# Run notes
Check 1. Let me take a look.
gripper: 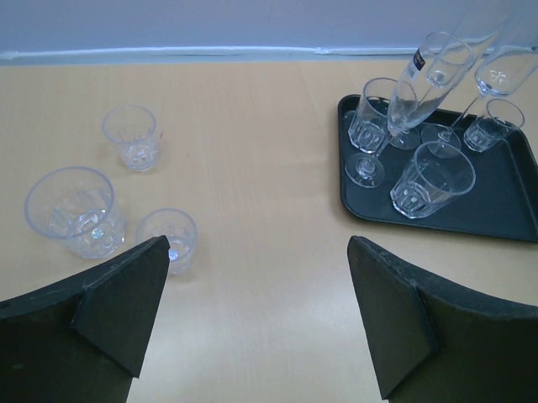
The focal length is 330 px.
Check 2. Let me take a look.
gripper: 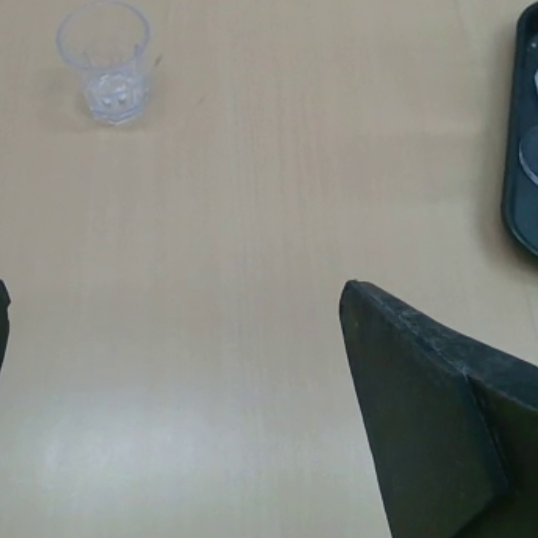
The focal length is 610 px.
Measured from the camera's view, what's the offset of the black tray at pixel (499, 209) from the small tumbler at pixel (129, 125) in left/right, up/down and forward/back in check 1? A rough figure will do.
55 cm to the right; 12 cm down; 7 cm forward
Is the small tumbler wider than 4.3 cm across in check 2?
Yep
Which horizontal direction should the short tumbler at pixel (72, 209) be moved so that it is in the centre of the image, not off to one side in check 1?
Right
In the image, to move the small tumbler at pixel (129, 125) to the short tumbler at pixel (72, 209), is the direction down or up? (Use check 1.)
Down
